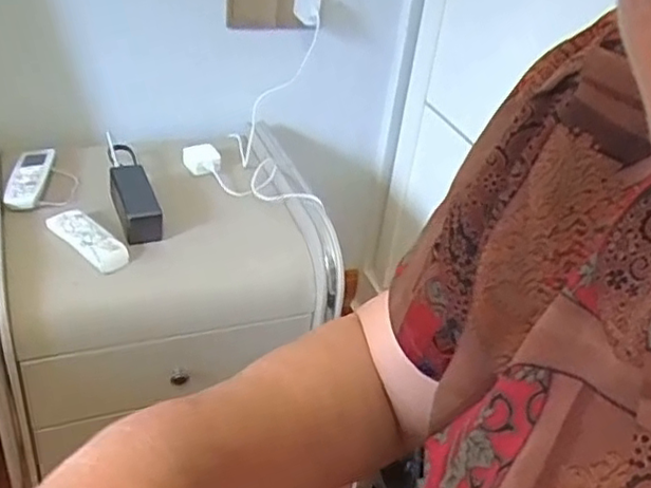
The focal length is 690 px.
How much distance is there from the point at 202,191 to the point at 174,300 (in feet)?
0.768

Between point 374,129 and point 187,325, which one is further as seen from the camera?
point 374,129

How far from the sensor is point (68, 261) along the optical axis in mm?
921

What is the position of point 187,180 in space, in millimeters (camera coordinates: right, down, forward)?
(-221, -102, 1107)

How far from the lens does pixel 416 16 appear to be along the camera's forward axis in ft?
3.845

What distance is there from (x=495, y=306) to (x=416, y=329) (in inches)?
2.74

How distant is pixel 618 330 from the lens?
0.805 ft

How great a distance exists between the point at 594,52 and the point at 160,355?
78.9cm

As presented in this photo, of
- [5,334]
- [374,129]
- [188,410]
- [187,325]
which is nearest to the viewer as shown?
[188,410]

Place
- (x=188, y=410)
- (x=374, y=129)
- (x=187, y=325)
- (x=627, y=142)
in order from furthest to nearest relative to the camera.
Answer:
(x=374, y=129) → (x=187, y=325) → (x=188, y=410) → (x=627, y=142)

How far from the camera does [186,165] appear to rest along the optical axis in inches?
43.78

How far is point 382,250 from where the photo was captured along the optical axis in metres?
1.531

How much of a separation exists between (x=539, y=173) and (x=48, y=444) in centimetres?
86.1

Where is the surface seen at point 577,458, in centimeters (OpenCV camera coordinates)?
(8.8, 7.5, 24.3)

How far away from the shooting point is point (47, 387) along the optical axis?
895 millimetres

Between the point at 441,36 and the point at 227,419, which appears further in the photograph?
the point at 441,36

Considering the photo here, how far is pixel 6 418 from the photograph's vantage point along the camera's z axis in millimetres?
903

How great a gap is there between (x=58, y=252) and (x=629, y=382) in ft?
2.735

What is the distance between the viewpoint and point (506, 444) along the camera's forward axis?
0.901 ft

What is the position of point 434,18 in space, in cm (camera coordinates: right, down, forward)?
(18.2, -37.6, 115.9)

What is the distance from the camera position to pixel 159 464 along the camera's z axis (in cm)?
25.9

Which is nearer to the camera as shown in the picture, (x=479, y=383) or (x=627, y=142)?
(x=627, y=142)

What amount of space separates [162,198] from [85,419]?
0.345 m
